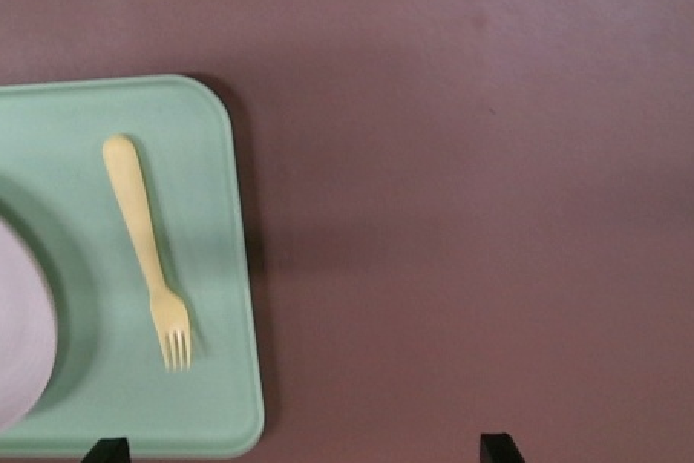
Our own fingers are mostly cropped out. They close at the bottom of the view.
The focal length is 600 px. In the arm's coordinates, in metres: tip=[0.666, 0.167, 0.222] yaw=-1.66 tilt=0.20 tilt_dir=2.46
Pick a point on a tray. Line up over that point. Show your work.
Tray: at (20, 147)
Spot straight below the gripper: (364, 224)
Offset right in the picture ≈ -0.221 m
Offset up in the picture ≈ 0.049 m
Picture right, in the arm's axes = (cos(yaw), sin(yaw)) = (cos(-1.66), sin(-1.66)) = (-0.089, -0.996)
Picture up, in the arm's axes = (-sin(yaw), cos(yaw)) = (0.996, -0.089)
Move = offset right × picture right + offset up × picture up = -0.221 × (-0.089, -0.996) + 0.049 × (0.996, -0.089) = (0.068, 0.216) m
Goal = tip + move = (0.666, 0.167) + (0.068, 0.216) = (0.734, 0.383) m
Length of the move = √(0.068² + 0.216²) = 0.226 m
Lined up before the move (within 0.02 m)? 0.226 ≥ 0.02, so no
